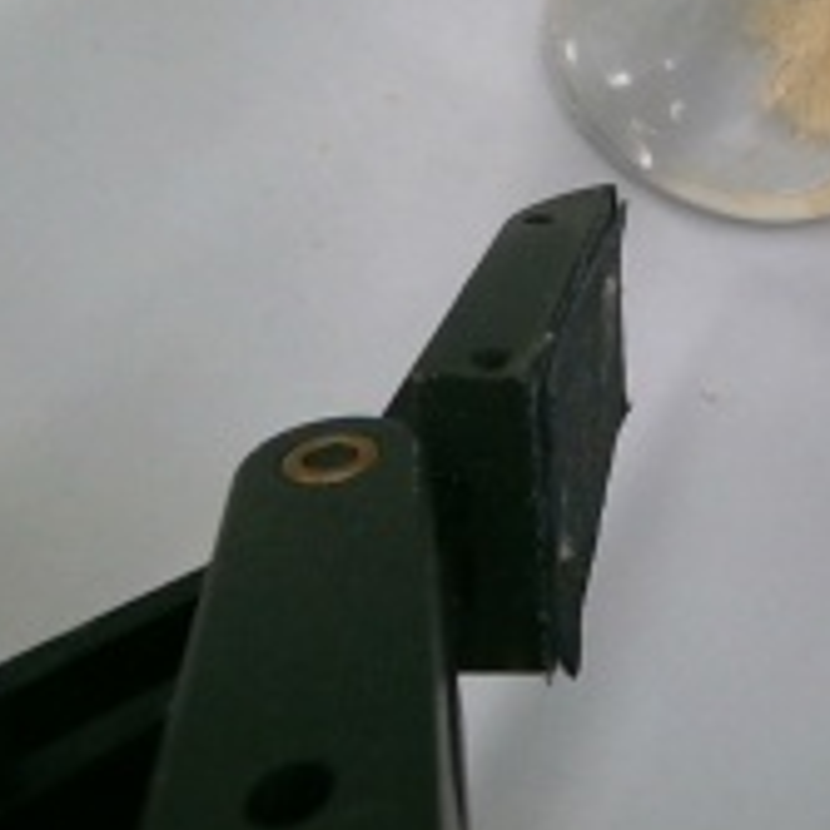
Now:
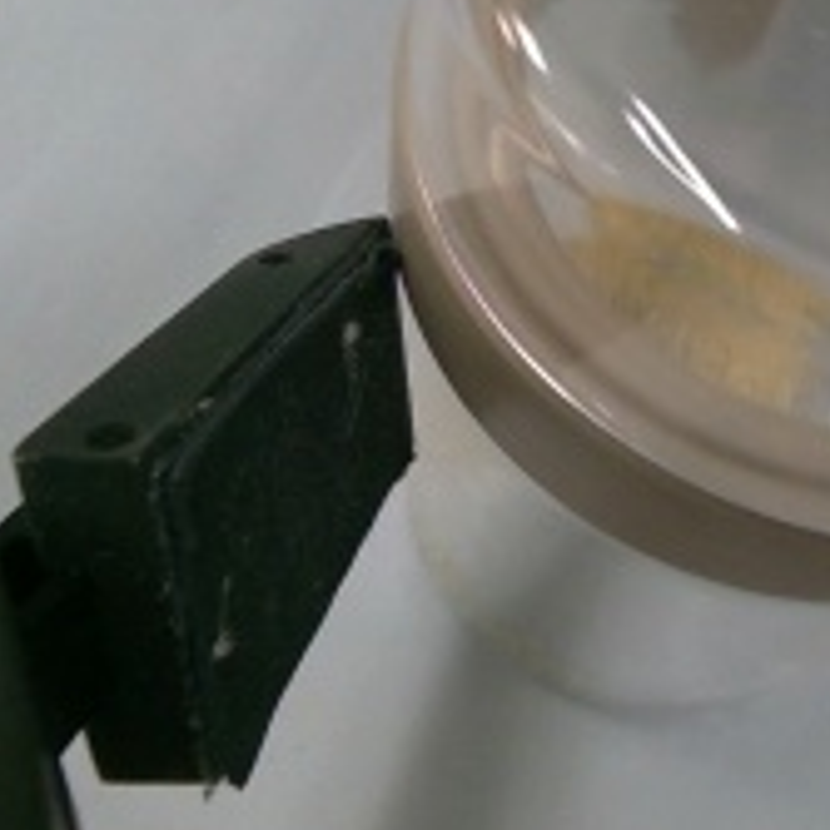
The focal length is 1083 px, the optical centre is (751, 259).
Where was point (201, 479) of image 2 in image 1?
on the gripper
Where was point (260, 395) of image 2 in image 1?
on the gripper
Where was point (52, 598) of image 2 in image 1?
on the gripper
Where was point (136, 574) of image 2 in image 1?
on the gripper
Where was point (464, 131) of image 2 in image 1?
out of view
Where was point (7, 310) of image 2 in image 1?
out of view
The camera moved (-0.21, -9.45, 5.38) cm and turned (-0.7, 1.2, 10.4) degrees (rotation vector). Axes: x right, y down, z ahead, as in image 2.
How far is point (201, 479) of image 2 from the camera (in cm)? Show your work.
Match in image 1: it moves with the camera, so can't triangulate
Depth by eye: about 6.7 cm
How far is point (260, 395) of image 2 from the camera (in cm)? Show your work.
Match in image 1: it moves with the camera, so can't triangulate
Depth by eye: about 7.3 cm
